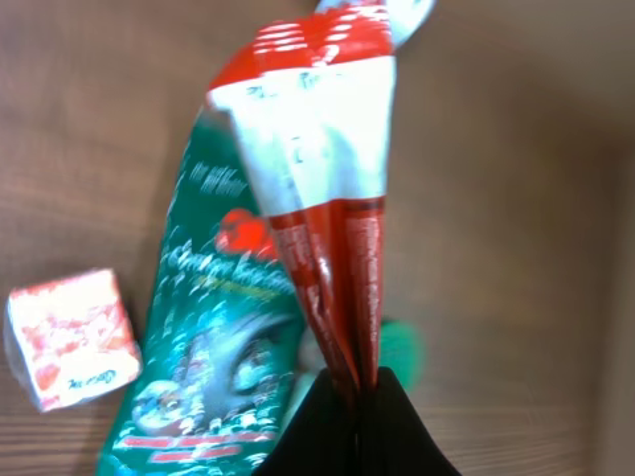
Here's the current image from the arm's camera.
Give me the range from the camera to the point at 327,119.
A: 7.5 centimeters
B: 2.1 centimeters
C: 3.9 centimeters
A

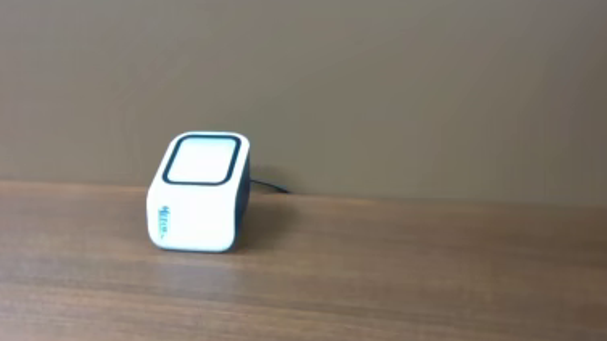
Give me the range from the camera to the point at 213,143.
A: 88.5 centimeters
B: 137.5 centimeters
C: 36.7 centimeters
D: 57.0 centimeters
D

